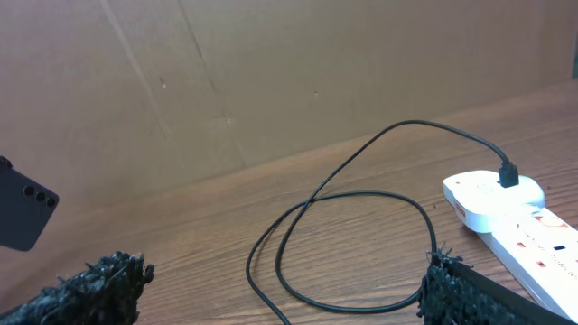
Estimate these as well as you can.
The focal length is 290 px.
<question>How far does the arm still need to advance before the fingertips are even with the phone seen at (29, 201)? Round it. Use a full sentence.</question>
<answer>Counting only the direction the gripper points, the phone seen at (29, 201) is ahead of the jaw tips by 22 centimetres.</answer>
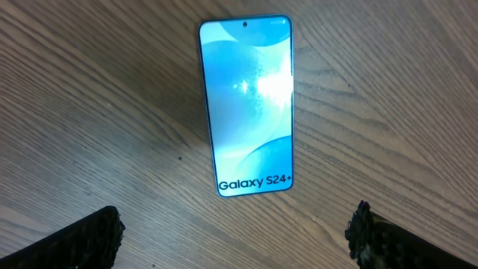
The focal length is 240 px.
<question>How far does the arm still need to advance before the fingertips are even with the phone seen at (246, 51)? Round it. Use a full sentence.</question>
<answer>Counting only the direction the gripper points, the phone seen at (246, 51) is ahead of the jaw tips by 13 centimetres.</answer>
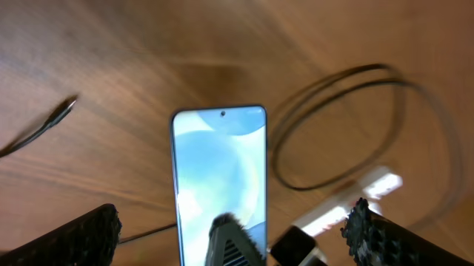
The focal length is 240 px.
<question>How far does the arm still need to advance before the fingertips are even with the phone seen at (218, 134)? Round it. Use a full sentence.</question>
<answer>Counting only the direction the gripper points, the phone seen at (218, 134) is ahead of the jaw tips by 7 centimetres.</answer>
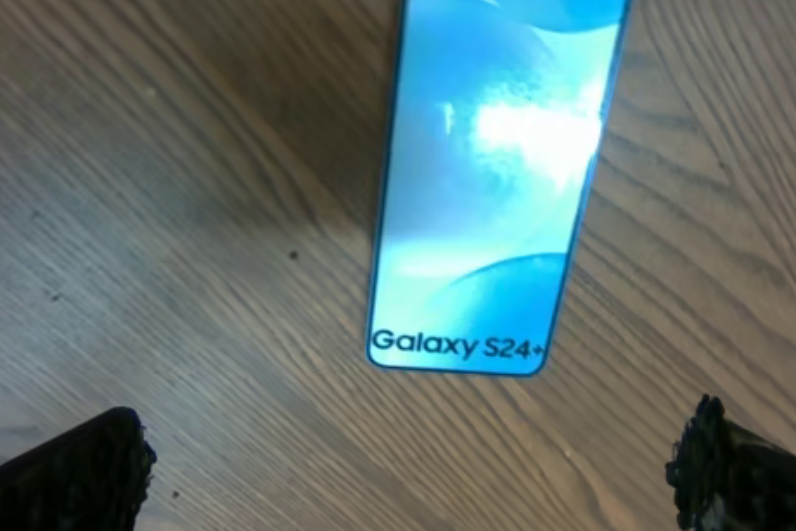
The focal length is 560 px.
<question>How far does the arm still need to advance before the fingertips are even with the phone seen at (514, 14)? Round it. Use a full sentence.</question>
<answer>Counting only the direction the gripper points, the phone seen at (514, 14) is ahead of the jaw tips by 13 centimetres.</answer>
